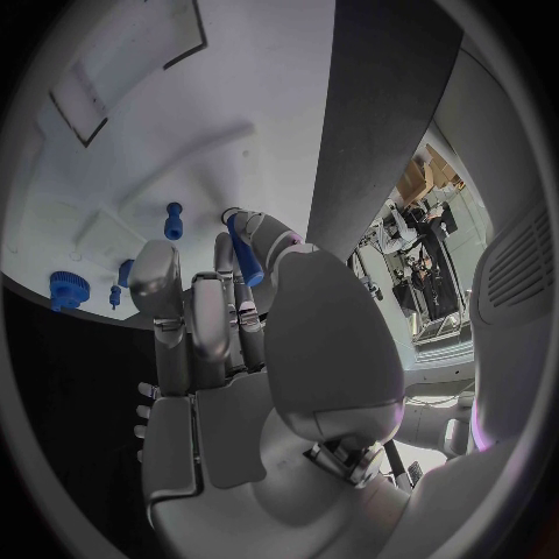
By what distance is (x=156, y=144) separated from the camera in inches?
2.48

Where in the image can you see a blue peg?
(247, 259)

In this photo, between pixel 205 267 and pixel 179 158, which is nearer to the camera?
pixel 179 158

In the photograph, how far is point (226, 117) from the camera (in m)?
0.069

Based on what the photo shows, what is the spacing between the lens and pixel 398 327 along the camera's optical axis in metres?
2.515

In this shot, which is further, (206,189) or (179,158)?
(206,189)

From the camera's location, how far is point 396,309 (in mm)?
2554

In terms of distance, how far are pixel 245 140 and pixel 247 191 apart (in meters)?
0.037

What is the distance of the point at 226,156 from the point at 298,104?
5.4cm

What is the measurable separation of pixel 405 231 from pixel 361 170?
2.668 metres

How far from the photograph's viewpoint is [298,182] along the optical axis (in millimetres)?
134

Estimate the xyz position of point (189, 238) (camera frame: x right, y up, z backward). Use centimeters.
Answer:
(-8.2, 3.1, -13.2)

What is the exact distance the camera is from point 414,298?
7.181ft

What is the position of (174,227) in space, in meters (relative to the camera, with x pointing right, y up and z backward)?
(-0.070, 0.028, -0.090)

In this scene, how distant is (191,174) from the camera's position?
85 millimetres

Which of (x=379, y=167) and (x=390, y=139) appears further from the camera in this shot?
(x=379, y=167)

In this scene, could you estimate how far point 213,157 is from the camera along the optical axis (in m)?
0.083
